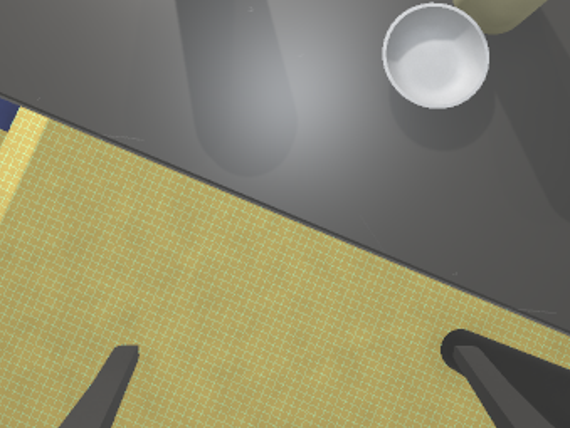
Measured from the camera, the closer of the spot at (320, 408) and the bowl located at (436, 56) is the bowl located at (436, 56).
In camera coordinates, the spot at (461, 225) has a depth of 414 mm.
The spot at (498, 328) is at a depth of 1096 mm.
